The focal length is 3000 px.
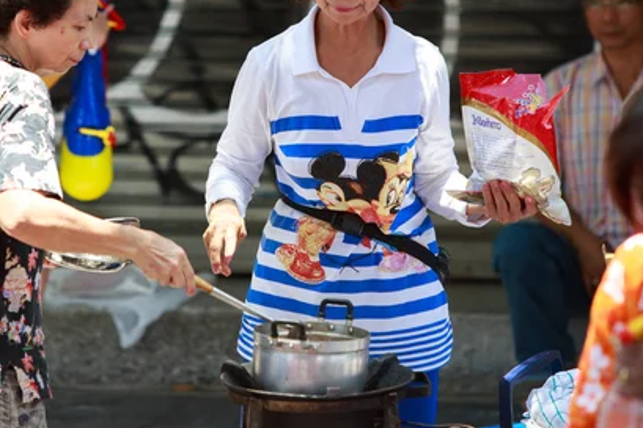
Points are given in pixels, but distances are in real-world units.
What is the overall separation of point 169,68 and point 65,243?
8.09 metres

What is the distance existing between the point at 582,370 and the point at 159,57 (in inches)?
367

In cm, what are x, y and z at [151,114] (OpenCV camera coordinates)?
(-80, -47, 1419)

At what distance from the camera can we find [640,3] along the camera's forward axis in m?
11.9

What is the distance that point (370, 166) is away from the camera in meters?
7.71

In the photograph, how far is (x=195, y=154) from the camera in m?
14.2

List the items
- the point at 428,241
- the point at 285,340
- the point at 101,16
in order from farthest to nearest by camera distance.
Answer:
the point at 101,16 > the point at 428,241 > the point at 285,340

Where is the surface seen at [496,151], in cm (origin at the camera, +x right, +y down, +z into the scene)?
(43, -15, 744)

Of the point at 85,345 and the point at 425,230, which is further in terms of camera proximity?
the point at 85,345

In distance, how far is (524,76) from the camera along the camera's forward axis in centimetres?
746

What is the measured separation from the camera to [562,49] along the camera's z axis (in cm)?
1361

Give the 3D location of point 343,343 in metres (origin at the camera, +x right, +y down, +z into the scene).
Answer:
(0.05, 0.29, 6.70)

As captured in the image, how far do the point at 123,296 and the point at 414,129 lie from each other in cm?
574

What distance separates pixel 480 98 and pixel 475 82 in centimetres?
4

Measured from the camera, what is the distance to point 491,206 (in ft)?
24.7

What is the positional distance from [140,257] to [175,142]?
26.1 feet

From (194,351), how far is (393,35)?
544 centimetres

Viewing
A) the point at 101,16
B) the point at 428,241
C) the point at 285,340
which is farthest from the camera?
the point at 101,16

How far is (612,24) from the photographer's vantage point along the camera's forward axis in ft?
38.9

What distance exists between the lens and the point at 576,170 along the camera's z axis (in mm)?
11959

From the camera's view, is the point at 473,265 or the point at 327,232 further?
the point at 473,265

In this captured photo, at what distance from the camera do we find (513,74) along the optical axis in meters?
7.41

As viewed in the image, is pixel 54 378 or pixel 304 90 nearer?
pixel 304 90
